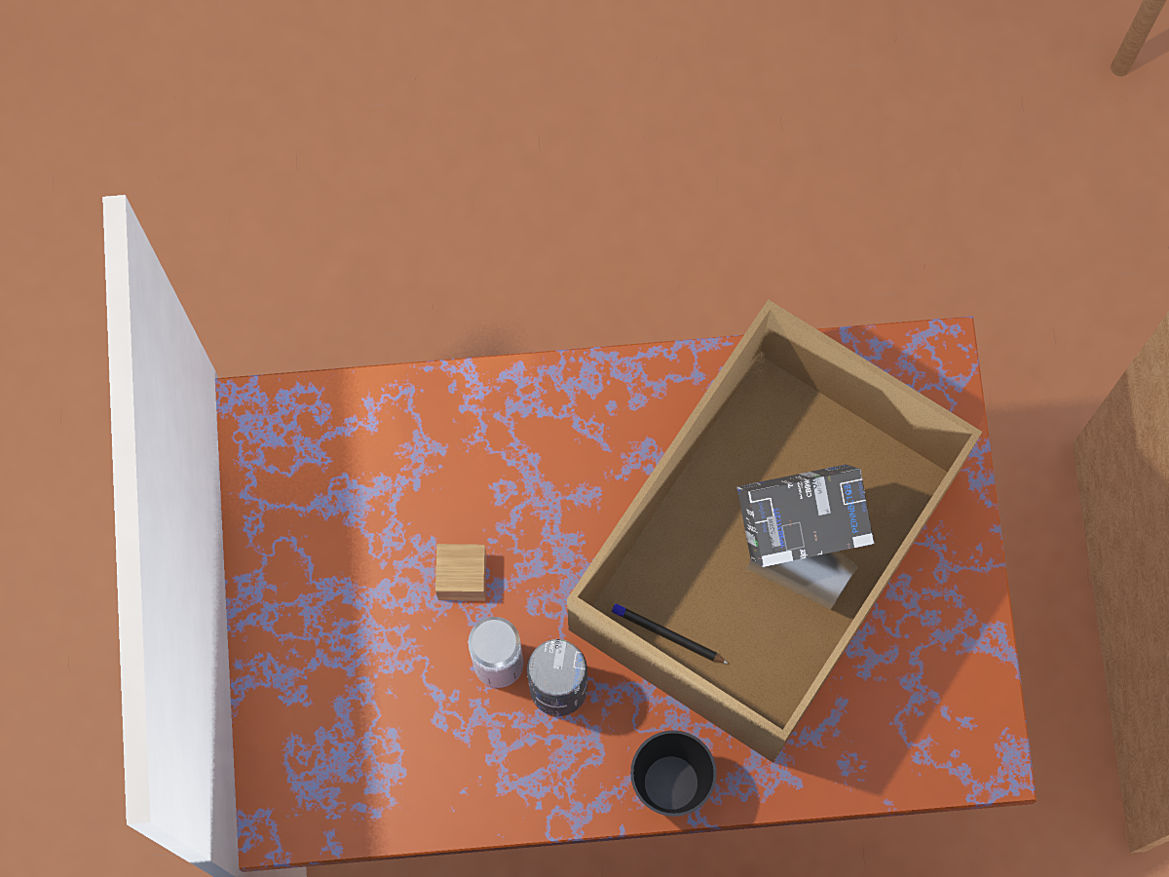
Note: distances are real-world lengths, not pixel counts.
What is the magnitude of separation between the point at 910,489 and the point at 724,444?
0.683 ft

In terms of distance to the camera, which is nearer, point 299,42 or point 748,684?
point 748,684

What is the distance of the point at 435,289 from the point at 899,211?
66.1 centimetres

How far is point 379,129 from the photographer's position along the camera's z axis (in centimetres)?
356.1

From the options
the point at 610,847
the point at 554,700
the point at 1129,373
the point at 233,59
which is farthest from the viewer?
the point at 233,59

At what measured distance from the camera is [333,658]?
268.6 cm

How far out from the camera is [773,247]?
351.4 centimetres

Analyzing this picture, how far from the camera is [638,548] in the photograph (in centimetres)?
271.3

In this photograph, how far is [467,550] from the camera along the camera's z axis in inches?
104.89

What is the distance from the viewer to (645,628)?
2.684 metres

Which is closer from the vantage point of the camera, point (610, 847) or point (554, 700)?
point (554, 700)

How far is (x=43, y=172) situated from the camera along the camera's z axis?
354.5 cm

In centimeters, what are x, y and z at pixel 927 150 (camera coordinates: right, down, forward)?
(48.6, -40.8, 355.0)

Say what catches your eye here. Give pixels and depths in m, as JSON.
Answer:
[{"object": "can", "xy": [496, 652], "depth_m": 2.552}, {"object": "cup", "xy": [673, 773], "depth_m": 2.650}]

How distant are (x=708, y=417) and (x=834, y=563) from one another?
20.4 centimetres

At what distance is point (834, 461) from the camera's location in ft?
8.981

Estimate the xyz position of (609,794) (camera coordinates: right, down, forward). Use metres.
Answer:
(0.026, 0.376, 2.648)

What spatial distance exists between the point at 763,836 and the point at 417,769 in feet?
2.583
